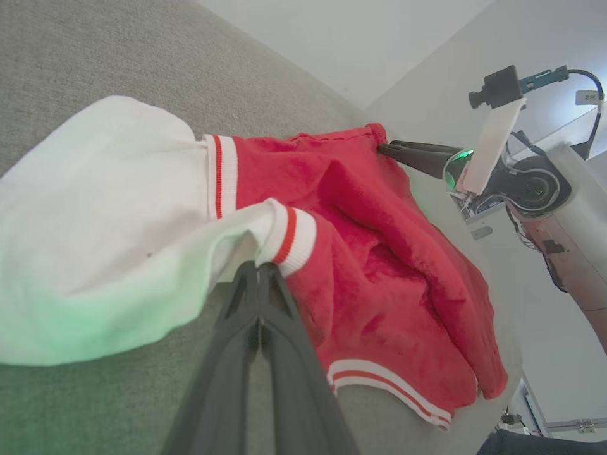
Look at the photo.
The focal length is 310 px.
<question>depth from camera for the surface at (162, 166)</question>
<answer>About 14 centimeters from the camera.</answer>
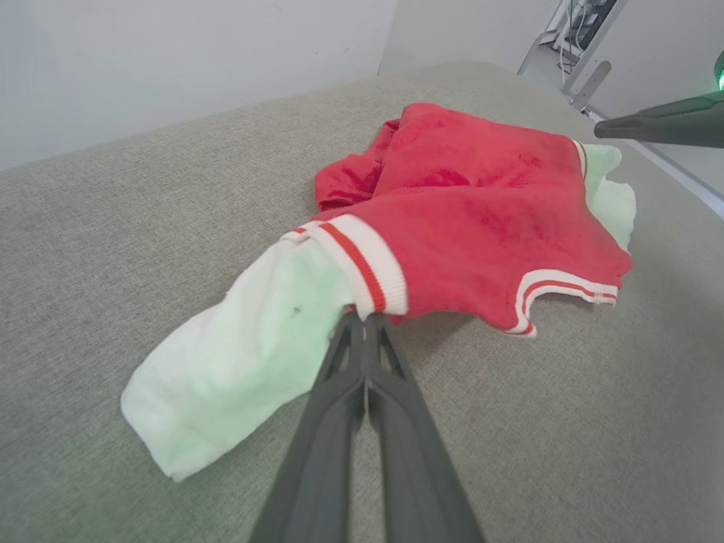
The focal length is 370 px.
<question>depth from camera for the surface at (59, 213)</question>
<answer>About 22 centimeters from the camera.</answer>
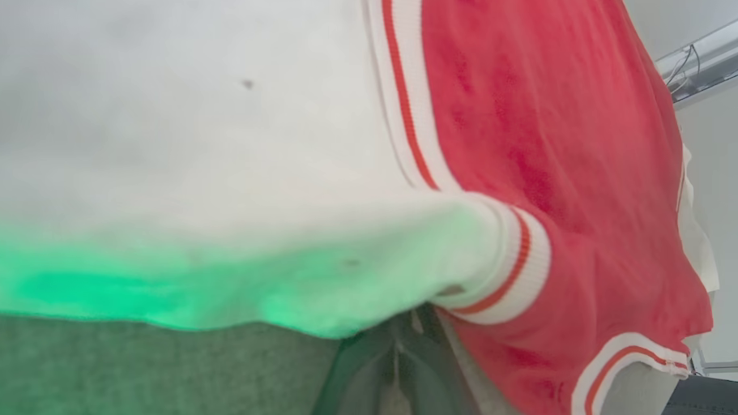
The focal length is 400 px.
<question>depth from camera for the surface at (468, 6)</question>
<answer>About 12 centimeters from the camera.</answer>
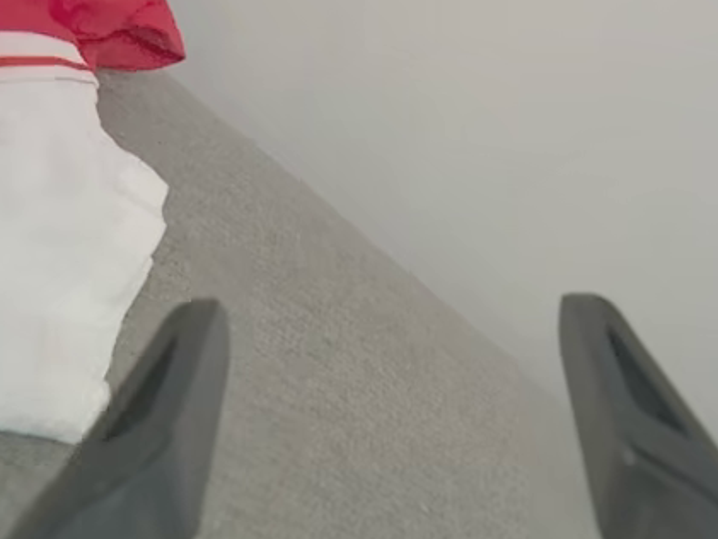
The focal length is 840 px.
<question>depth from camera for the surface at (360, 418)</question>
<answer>About 32 centimeters from the camera.</answer>
